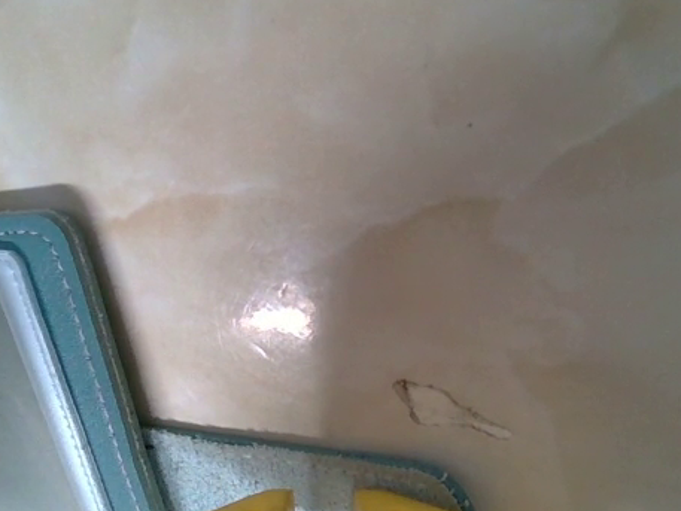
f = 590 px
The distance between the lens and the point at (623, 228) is 2.6 inches.
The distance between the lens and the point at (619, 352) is 2.8 inches.
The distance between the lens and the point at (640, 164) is 2.5 inches.
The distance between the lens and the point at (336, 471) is 3.6 inches.
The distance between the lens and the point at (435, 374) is 3.1 inches.
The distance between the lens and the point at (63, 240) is 3.4 inches.
